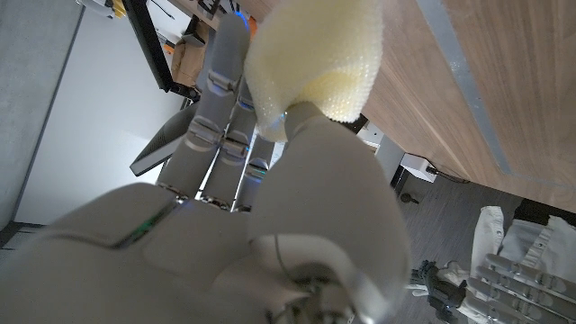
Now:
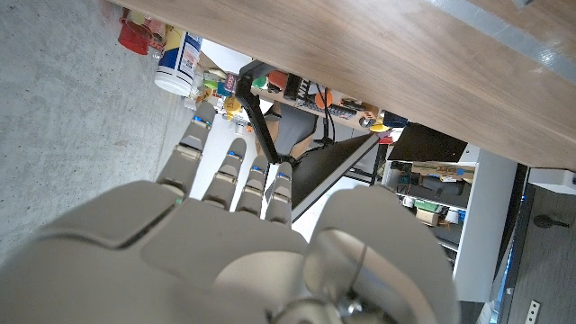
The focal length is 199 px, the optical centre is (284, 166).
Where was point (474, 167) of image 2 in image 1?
[376, 148]
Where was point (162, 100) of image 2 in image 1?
out of view
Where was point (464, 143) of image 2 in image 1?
[366, 119]
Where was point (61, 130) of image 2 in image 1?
out of view
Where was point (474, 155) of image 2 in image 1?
[378, 138]
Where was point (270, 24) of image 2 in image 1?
out of view
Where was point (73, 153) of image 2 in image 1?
out of view
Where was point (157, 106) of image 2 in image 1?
out of view
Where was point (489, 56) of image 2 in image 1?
out of view
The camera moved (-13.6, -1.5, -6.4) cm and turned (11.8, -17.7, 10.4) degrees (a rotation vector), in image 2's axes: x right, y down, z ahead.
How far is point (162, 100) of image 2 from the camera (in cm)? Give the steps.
In image 1: out of view, so can't triangulate
Estimated depth ≈ 110.2 cm
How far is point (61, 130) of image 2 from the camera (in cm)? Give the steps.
In image 1: out of view, so can't triangulate
Estimated depth ≈ 51.8 cm
